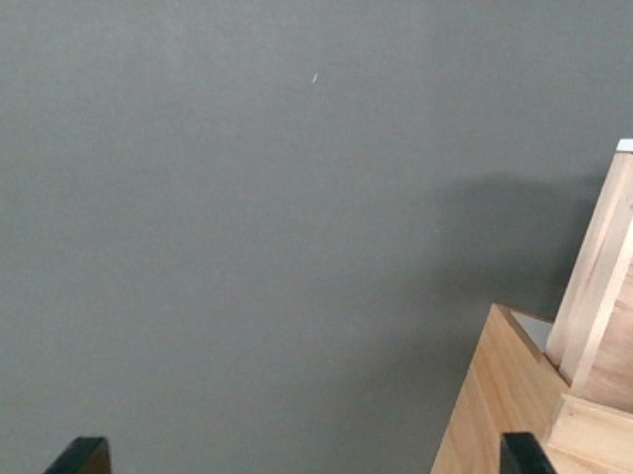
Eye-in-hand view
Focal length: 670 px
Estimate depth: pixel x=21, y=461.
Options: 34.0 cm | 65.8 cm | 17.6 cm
65.8 cm
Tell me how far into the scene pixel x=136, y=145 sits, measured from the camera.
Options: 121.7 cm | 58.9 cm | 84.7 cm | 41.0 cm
58.9 cm
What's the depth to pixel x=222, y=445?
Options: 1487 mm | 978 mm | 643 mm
643 mm
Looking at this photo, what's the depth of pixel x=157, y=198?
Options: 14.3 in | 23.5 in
23.5 in
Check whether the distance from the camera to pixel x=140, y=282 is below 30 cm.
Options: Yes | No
No
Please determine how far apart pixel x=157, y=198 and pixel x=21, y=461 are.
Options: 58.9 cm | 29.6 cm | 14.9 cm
29.6 cm
